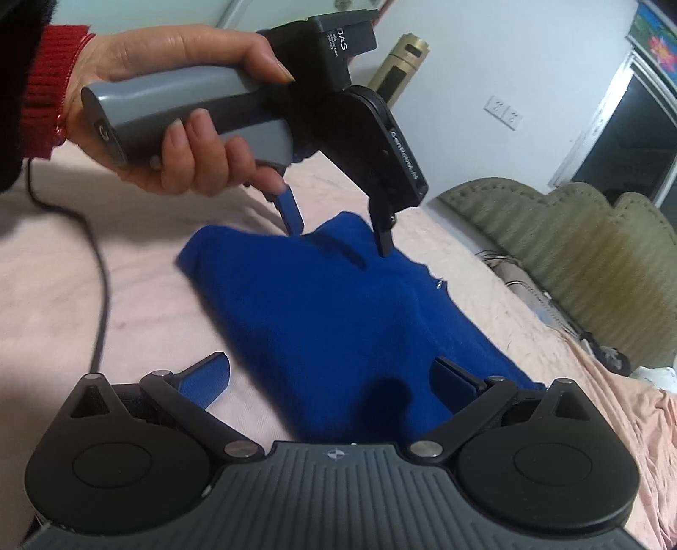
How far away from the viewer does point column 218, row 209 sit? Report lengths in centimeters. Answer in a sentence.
From where the picture was taken, point column 218, row 209 is about 24.0cm away.
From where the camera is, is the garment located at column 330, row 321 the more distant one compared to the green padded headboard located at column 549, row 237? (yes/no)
no
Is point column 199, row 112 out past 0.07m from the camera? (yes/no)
yes
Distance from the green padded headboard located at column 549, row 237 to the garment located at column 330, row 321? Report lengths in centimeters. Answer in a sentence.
The green padded headboard located at column 549, row 237 lies at a distance from the garment located at column 330, row 321 of about 141.3cm.
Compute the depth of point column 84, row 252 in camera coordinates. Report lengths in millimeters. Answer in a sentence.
Relative to the camera, point column 84, row 252 sits at a depth of 132mm.
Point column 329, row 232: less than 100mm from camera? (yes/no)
no
